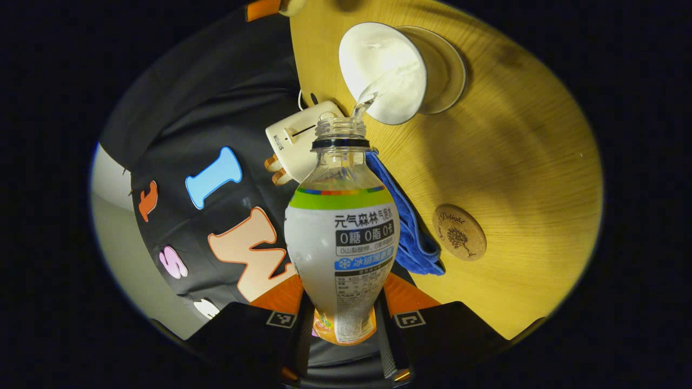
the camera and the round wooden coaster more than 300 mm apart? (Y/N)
N
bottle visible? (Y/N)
Y
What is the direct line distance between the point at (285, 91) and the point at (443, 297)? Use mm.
1112
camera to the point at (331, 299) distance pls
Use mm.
80
